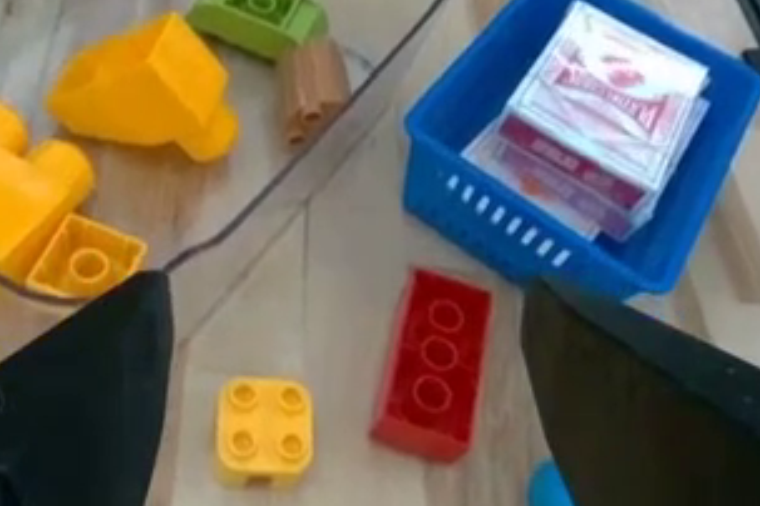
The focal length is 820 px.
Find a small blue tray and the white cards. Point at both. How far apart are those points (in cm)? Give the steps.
Small blue tray: at (482, 204), depth ≈ 32.0 cm
White cards: at (598, 113), depth ≈ 33.2 cm
Difference across the image ≈ 6.2 cm
Depth difference = 33.2 − 32.0 = 1.2 cm
Total distance = √(difference across the image² + depth difference²) = √(6.2² + 1.2²) = 6.3 cm
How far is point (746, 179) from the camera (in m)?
0.409
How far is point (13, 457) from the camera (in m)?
0.060
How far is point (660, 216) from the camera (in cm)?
33.6
